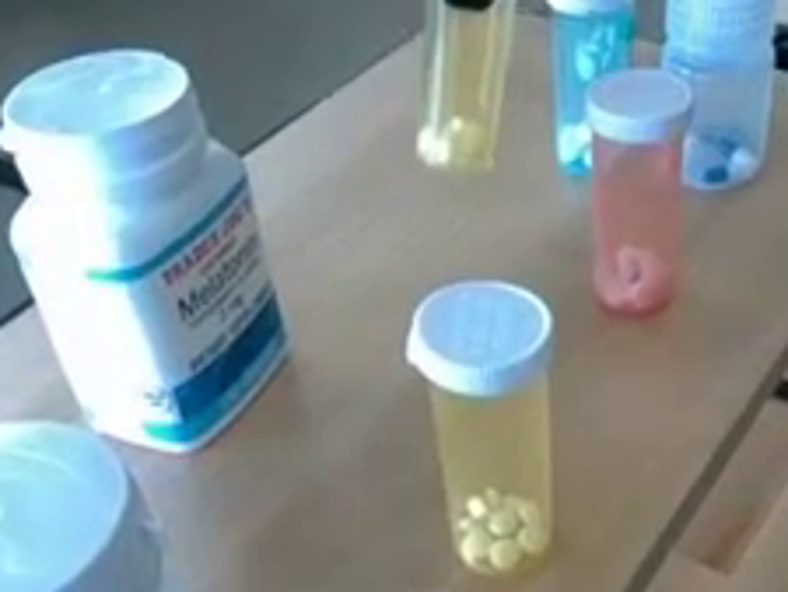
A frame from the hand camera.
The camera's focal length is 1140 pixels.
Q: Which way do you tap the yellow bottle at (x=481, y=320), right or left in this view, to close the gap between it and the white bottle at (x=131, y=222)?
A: Left
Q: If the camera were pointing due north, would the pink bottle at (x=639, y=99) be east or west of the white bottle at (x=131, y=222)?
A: East
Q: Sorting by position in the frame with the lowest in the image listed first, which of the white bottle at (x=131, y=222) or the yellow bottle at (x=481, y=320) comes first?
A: The yellow bottle
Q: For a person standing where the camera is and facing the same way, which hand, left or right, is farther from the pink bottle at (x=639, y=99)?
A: Left
